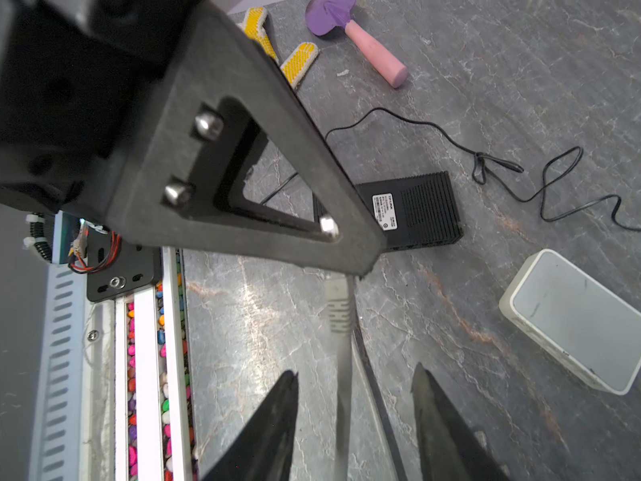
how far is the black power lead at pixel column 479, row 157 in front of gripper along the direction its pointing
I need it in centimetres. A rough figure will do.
about 25 centimetres
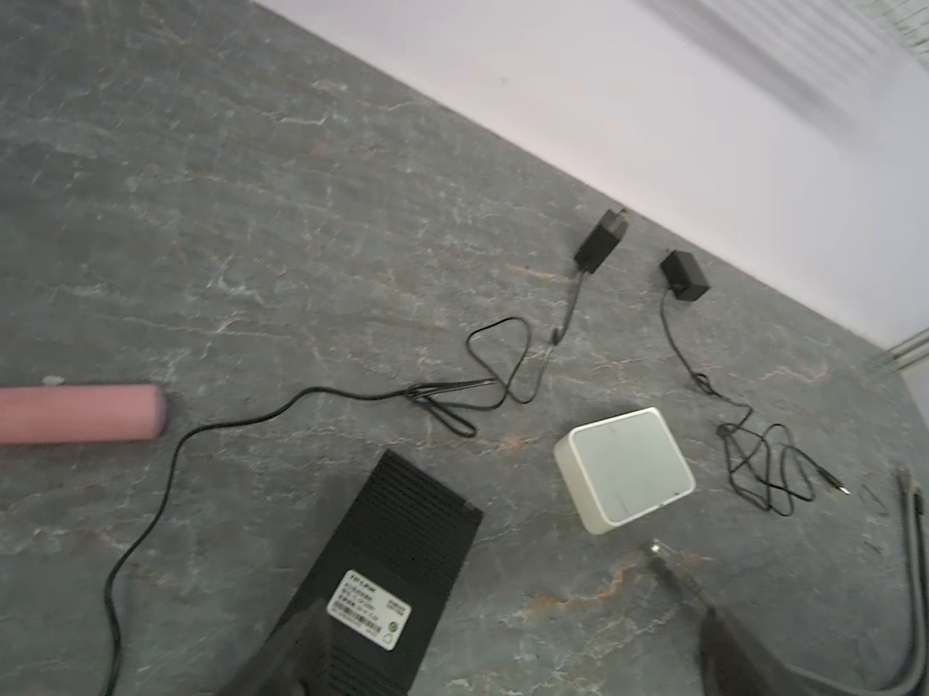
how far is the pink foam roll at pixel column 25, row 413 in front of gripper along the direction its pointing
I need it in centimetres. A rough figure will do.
about 11 centimetres
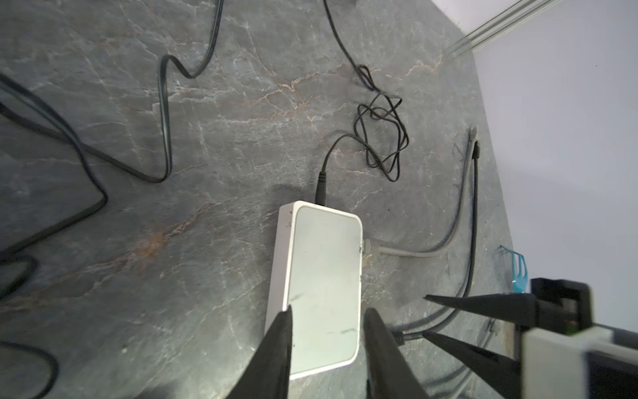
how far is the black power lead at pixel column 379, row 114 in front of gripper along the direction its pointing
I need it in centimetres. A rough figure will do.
about 22 centimetres
